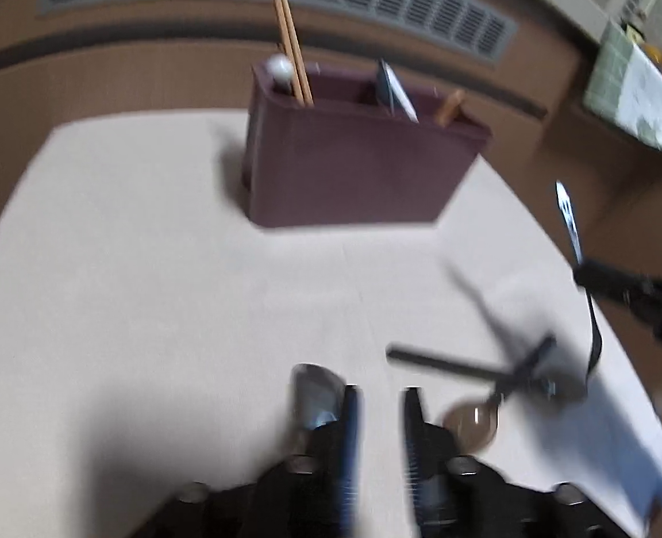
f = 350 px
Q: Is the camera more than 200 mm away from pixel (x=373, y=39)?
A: yes
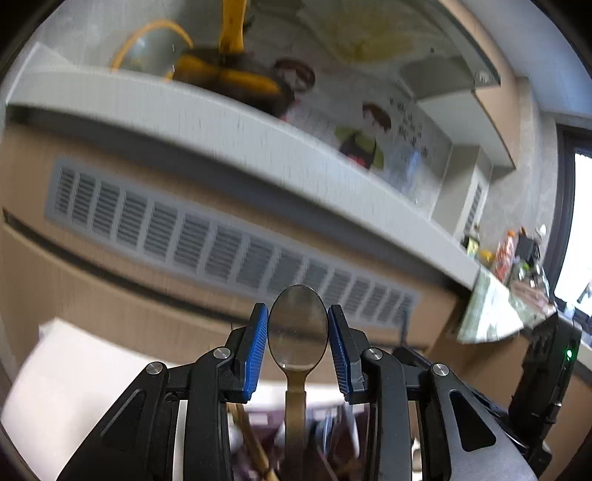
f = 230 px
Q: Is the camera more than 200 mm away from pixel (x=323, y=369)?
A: yes
